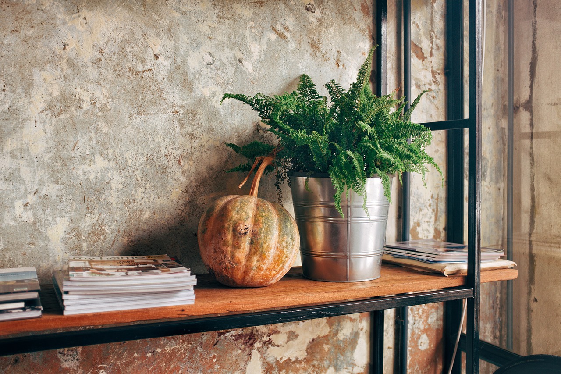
Q: From this photo, how wide is the orange pumpkin at <248, 239> (centimetres)?
A: 21.2 centimetres or so.
Q: how big is the magazine at <120, 301> lengthwise
[centimetres]
A: 24.7 centimetres, roughly.
Q: I need the width of the metal bucket planter at <338, 232>. [centimetres]
A: About 22.7 centimetres across.
